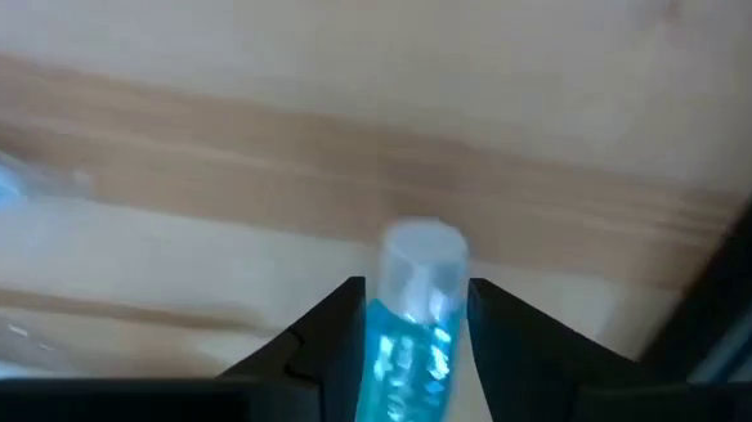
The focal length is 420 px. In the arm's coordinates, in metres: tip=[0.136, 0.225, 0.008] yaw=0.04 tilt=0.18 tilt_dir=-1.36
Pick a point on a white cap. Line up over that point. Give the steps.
White cap: pixel (424, 261)
Going straight down, the gripper lands at: (412, 274)
Error right in the image ≈ 0.003 m
Error up in the image ≈ 0.003 m
Image right, in the arm's axes = (cos(yaw), sin(yaw)) = (cos(0.04), sin(0.04)) = (0.999, 0.040)
Image up, in the arm's axes = (-sin(yaw), cos(yaw)) = (-0.040, 0.999)
Move = error right * image right + error up * image up = 0.003 * (0.999, 0.040) + 0.003 * (-0.040, 0.999) = (0.003, 0.003) m
New position = tip + move = (0.136, 0.225) + (0.003, 0.003) = (0.139, 0.228) m
Distance to move = sqrt(0.003^2 + 0.003^2) = 0.004 m
Lined up already (within 0.02 m)? 0.004 < 0.02, so yes
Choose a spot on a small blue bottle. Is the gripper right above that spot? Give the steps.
Small blue bottle: pixel (416, 311)
Going straight down, the gripper lands at: (412, 274)
Error right in the image ≈ 0.001 m
Error up in the image ≈ -0.011 m
Image right, in the arm's axes = (cos(yaw), sin(yaw)) = (cos(0.04), sin(0.04)) = (0.999, 0.040)
Image up, in the arm's axes = (-sin(yaw), cos(yaw)) = (-0.040, 0.999)
Move = error right * image right + error up * image up = 0.001 * (0.999, 0.040) + (-0.011) * (-0.040, 0.999) = (0.001, -0.011) m
New position = tip + move = (0.136, 0.225) + (0.001, -0.011) = (0.137, 0.214) m
Distance to move = sqrt(0.001^2 + (-0.011)^2) = 0.011 m
Lined up (within 0.02 m)? 0.011 < 0.02, so yes
